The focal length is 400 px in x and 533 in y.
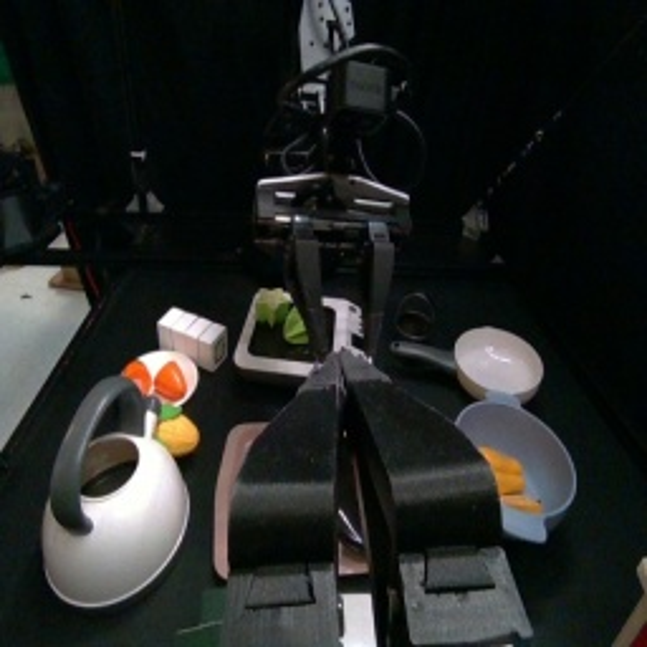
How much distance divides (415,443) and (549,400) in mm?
577

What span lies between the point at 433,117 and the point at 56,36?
0.71 metres

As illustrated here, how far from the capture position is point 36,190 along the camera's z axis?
0.64 metres

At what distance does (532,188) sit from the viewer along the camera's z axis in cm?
75.7

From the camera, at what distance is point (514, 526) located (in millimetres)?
367

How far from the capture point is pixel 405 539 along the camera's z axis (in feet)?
0.24

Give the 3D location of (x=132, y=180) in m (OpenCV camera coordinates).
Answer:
(-0.386, -0.211, 0.789)

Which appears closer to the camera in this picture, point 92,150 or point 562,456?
point 562,456

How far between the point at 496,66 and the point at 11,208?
2.836ft

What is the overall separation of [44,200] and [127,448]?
0.47 meters

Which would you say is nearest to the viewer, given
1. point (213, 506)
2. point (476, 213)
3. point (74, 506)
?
point (74, 506)

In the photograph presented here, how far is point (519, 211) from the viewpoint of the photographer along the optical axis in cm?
79.5

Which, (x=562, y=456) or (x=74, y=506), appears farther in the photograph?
(x=562, y=456)

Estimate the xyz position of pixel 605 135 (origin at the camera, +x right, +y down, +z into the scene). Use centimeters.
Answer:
(42.2, -21.1, 59.2)

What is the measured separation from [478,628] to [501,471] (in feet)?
1.33

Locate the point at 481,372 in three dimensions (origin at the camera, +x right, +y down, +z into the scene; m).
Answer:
(0.231, 0.057, 0.588)

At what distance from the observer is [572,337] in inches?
25.84

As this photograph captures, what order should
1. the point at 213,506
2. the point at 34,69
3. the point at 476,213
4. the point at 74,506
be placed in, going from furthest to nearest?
the point at 476,213
the point at 34,69
the point at 213,506
the point at 74,506

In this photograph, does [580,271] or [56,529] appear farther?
[580,271]

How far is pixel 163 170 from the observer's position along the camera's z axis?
2.607 feet

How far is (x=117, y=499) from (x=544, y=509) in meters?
0.41

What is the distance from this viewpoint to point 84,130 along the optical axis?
2.510ft

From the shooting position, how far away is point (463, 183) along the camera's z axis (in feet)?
2.83
